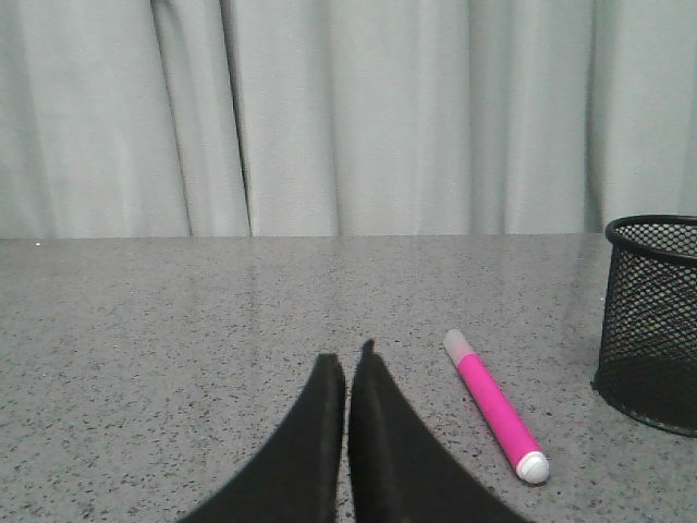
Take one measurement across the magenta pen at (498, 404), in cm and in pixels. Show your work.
Physical size ≈ 1.4 cm
Endpoints: (484, 413), (507, 399)
Apparent size = √((507 - 484)² + (413 - 399)²) = 27 px
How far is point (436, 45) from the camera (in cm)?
56.3
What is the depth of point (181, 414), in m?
0.30
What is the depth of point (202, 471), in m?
0.26
